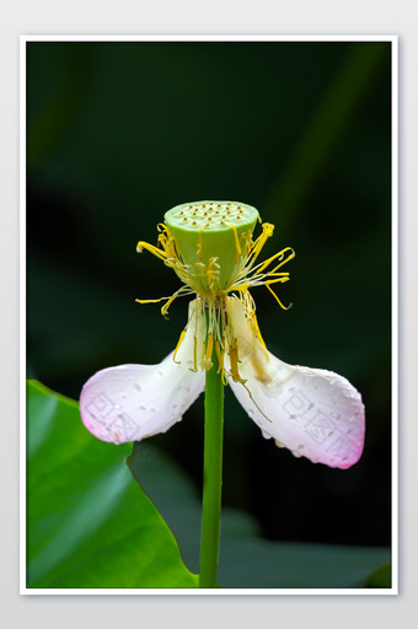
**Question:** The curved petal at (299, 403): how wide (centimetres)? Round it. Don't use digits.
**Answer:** four centimetres

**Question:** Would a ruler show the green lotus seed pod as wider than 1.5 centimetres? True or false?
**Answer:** true

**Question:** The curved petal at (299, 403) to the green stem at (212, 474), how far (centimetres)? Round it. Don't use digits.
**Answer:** five centimetres

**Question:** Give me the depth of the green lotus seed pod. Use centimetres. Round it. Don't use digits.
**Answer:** fifty-six centimetres

